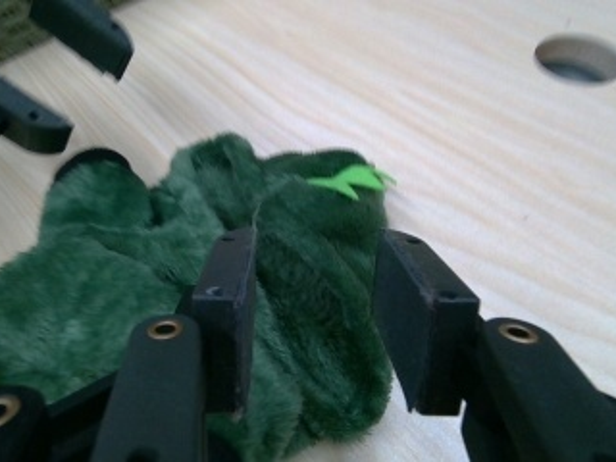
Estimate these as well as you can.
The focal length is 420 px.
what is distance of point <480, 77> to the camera 0.262 metres.
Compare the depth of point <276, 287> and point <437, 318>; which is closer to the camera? Point <437, 318>.
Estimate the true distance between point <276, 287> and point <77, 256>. 0.071 metres.
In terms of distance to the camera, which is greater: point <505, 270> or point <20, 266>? Point <505, 270>.
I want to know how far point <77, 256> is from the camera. 0.141 metres.
